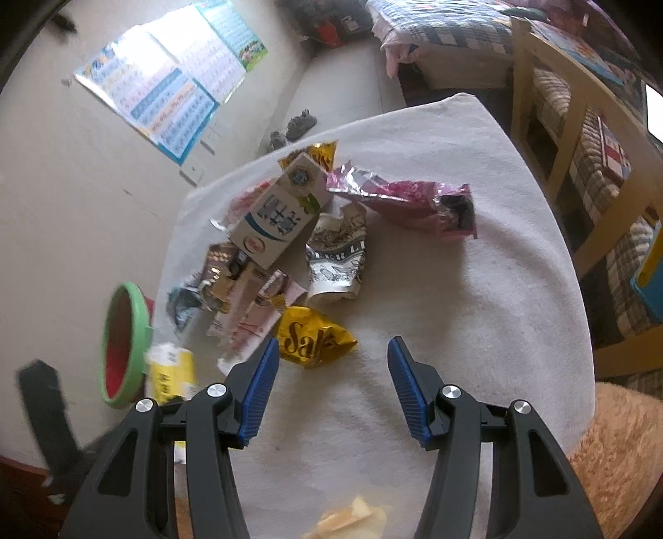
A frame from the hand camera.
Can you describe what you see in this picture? A pile of crumpled wrappers and a printed carton sits on a table covered with a white cloth, with my two black and blue gripper fingers in front, posters on the wall and a bed and wooden furniture in the background.
Width across the gold snack packet located at (x=311, y=340), please. Best guess: 0.041 metres.
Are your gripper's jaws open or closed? My gripper's jaws are open, with a gap between the two blue pads.
